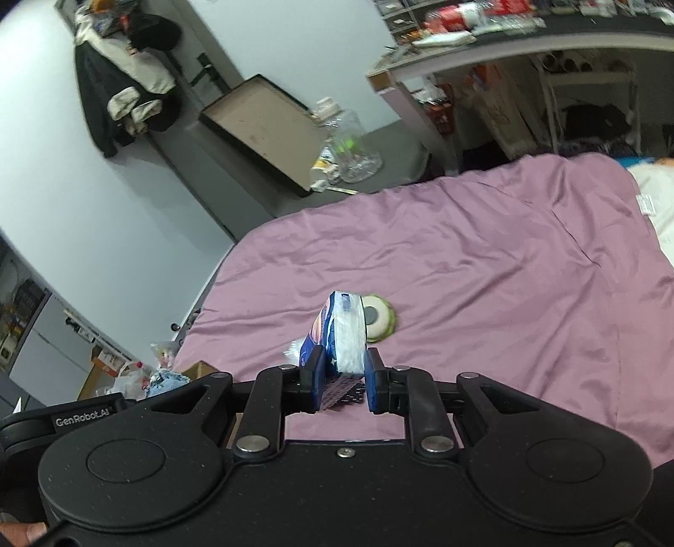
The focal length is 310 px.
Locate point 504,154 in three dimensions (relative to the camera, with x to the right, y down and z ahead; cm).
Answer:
(47.4, -36.6, 80.6)

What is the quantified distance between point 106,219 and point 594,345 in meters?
1.763

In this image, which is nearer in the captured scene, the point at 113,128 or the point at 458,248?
the point at 458,248

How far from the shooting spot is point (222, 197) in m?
1.604

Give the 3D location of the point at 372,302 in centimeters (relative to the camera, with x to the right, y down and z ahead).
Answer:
(3.3, 3.3, 40.4)

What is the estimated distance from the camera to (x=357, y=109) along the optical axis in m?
1.001

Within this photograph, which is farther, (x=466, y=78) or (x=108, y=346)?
(x=108, y=346)

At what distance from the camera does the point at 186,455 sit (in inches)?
1.89

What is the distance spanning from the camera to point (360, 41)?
79.1cm

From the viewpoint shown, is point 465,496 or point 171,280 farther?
point 171,280

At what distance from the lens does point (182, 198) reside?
5.207 ft

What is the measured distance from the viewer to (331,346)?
12.9cm

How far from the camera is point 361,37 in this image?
2.561ft

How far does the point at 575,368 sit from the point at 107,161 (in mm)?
1854

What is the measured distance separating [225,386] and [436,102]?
0.892 m

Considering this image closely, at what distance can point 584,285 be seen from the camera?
28.8 cm

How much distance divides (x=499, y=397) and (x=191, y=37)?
4.672 feet
